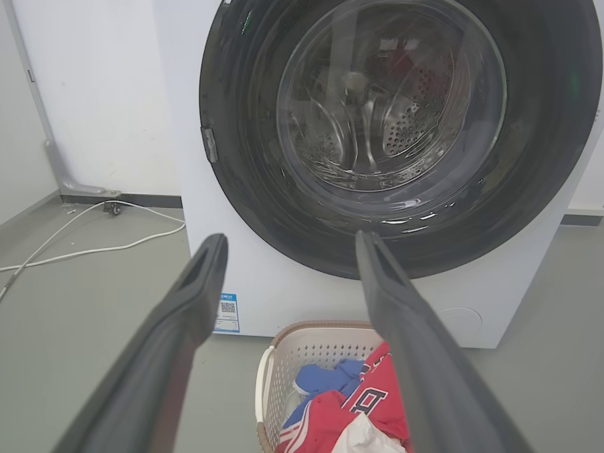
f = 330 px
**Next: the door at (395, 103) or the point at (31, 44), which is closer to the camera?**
The door at (395, 103)

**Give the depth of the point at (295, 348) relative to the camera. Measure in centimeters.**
56.7cm

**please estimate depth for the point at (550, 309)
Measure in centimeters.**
80.4cm

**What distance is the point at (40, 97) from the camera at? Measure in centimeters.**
104.4cm

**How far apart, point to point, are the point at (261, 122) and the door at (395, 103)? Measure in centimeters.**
19.5cm

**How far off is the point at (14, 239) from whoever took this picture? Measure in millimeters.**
1030mm

